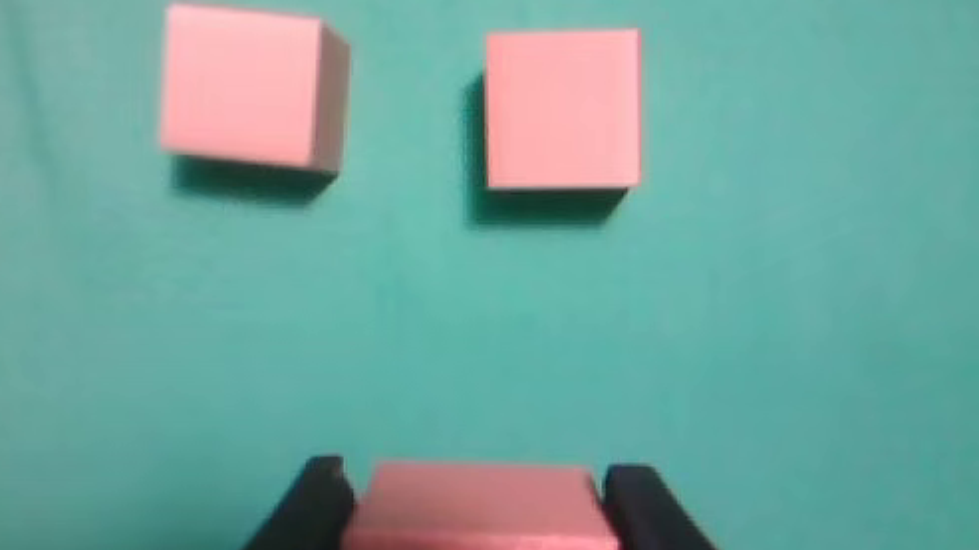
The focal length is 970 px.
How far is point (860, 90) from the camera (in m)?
0.218
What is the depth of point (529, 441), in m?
0.218
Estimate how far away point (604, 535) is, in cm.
9.8
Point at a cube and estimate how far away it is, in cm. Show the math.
Position in the image: (255, 82)
Opposite edges: (246, 161), (262, 13)
Size in the image = √((262 − 246)² + (161 − 13)²) = 149 px
True size ≈ 2.8 cm
Depth = focal length × true size ÷ size in the image = 970 × 2.8 ÷ 149 = 18.2 cm
